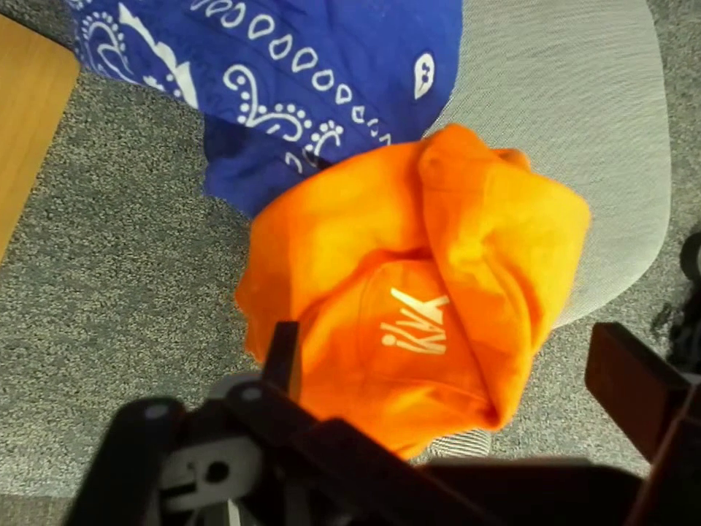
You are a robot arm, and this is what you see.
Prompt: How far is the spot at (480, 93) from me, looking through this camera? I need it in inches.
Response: around 23.4 inches

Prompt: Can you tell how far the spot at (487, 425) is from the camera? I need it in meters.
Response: around 0.200 meters

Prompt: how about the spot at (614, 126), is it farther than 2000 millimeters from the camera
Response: no

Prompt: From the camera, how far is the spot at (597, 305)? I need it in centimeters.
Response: around 68.4 centimeters

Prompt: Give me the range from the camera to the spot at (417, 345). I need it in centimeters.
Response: around 20.9 centimeters

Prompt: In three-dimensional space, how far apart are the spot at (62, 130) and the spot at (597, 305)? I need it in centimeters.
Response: around 89.5 centimeters

